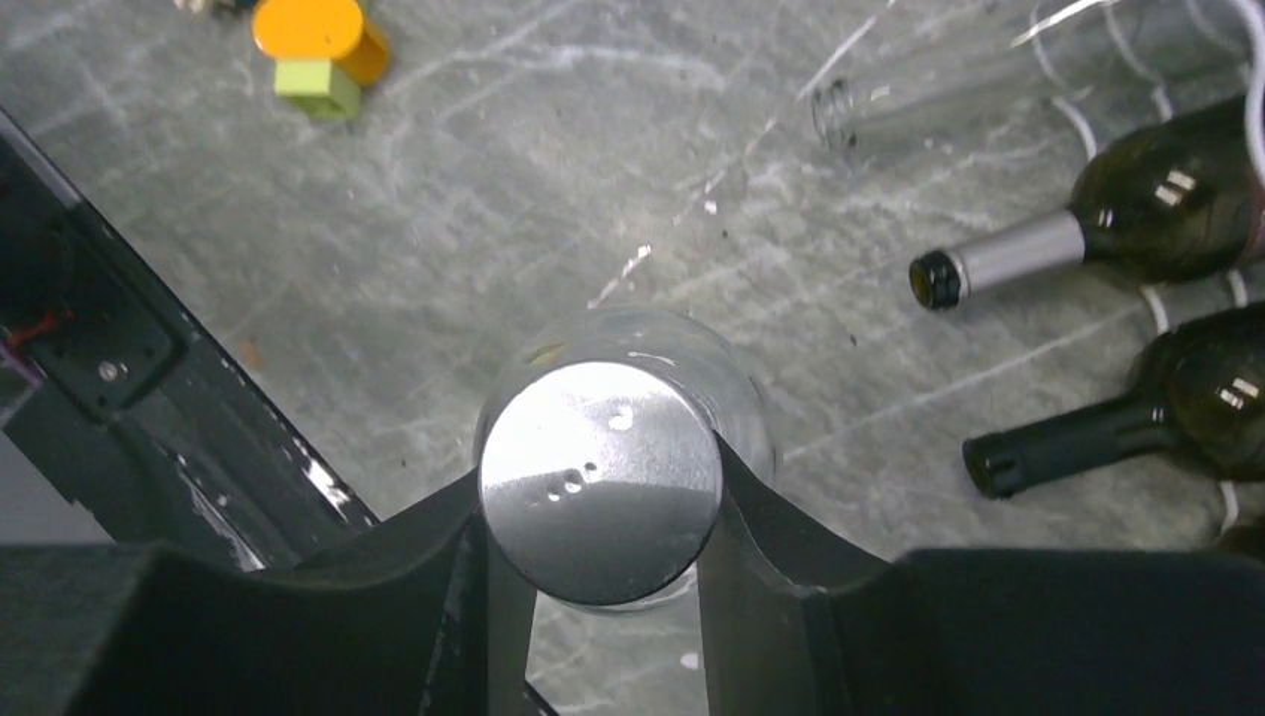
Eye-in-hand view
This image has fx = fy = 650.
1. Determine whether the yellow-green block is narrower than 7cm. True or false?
True.
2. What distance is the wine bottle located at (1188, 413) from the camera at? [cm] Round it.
27
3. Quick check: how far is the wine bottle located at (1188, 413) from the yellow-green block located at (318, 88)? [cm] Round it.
45
